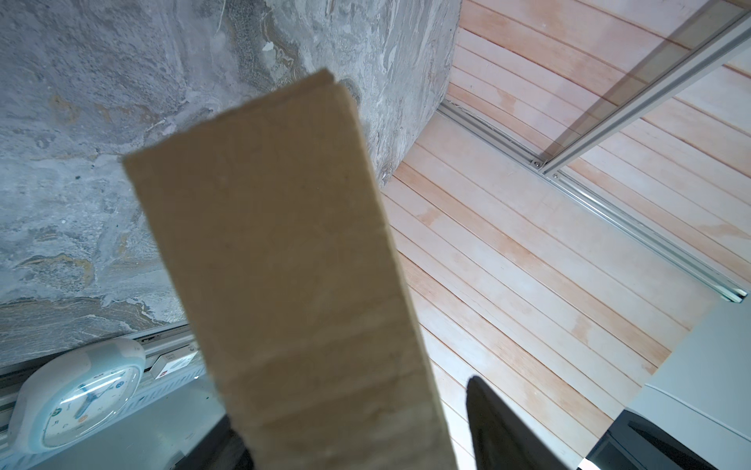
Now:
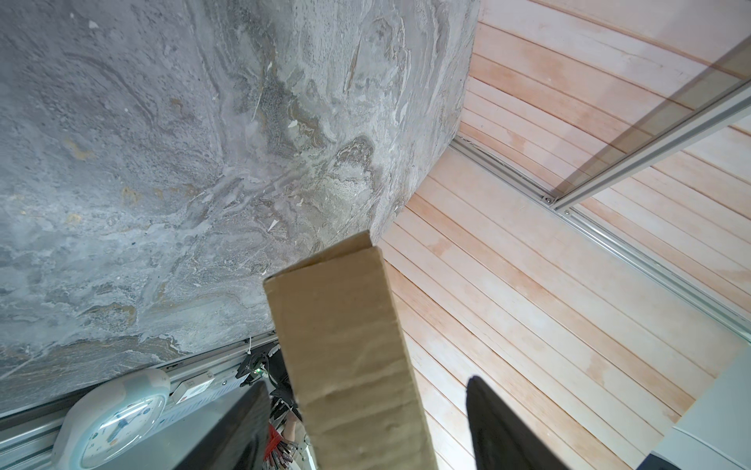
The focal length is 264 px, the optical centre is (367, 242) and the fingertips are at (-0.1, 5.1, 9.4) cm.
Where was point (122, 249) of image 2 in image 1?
[63, 184]
